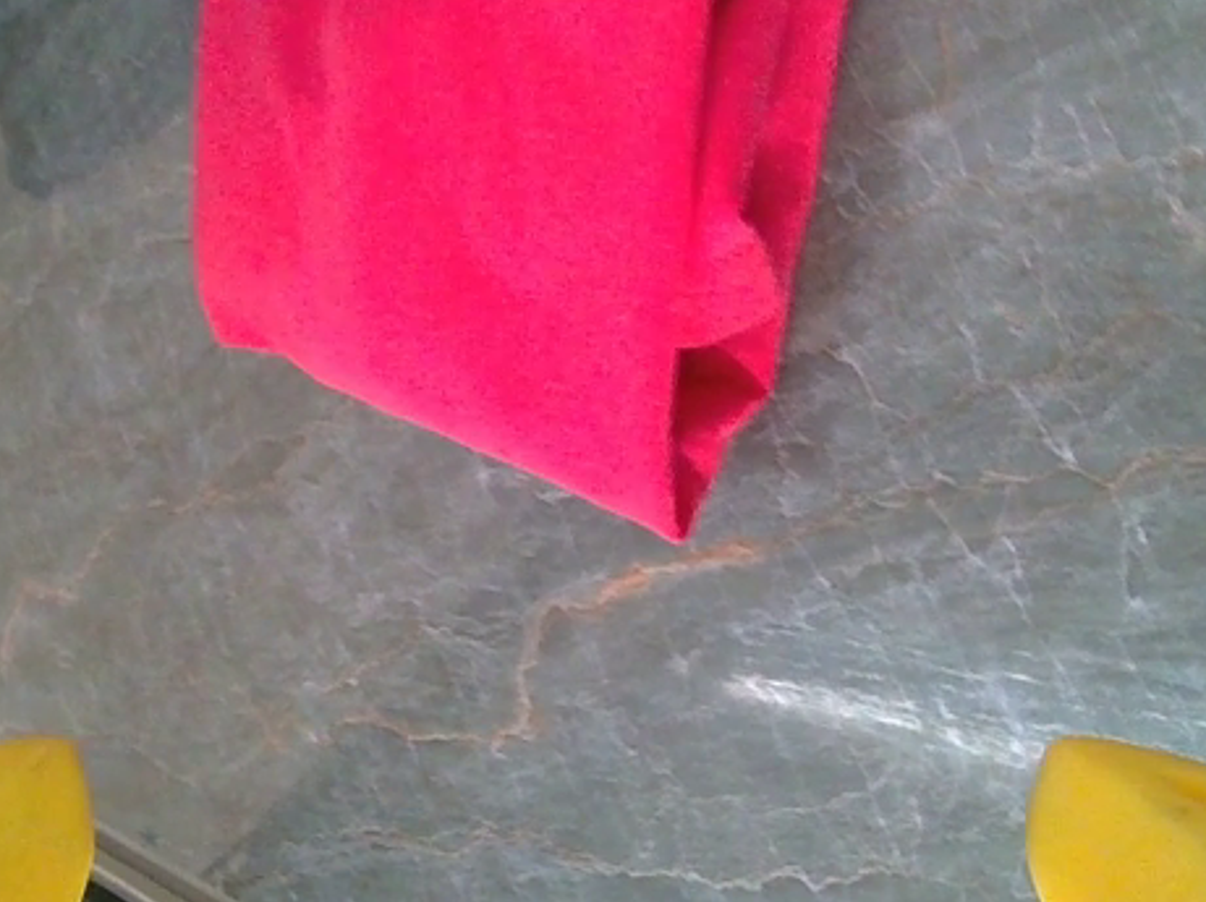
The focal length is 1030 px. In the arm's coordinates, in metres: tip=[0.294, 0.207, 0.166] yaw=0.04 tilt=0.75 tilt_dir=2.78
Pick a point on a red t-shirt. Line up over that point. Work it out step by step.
Red t-shirt: at (493, 124)
Where the gripper would land: (1042, 474)
Error right in the picture ≈ -0.109 m
Error up in the picture ≈ 0.070 m
Picture right, in the arm's axes = (cos(yaw), sin(yaw)) = (cos(0.04), sin(0.04)) = (0.999, 0.040)
Picture up, in the arm's axes = (-sin(yaw), cos(yaw)) = (-0.040, 0.999)
Move = error right * picture right + error up * picture up = -0.109 * (0.999, 0.040) + 0.070 * (-0.040, 0.999) = (-0.112, 0.066) m
Target = tip + move = (0.294, 0.207) + (-0.112, 0.066) = (0.182, 0.273) m
Length of the move = sqrt((-0.112)^2 + 0.066^2) = 0.130 m
Lined up before the move (within 0.02 m)? 0.130 >= 0.02, so no
